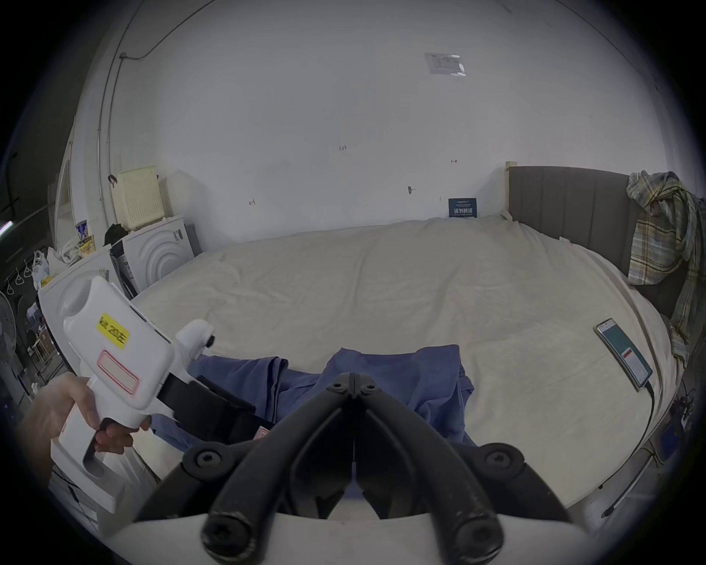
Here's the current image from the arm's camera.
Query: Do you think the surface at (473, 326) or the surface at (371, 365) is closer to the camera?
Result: surface at (371, 365)
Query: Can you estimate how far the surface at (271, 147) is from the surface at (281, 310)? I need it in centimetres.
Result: 110.9
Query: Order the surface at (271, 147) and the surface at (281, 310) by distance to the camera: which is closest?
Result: surface at (281, 310)
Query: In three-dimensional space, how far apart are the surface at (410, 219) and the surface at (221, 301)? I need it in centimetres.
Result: 102.0
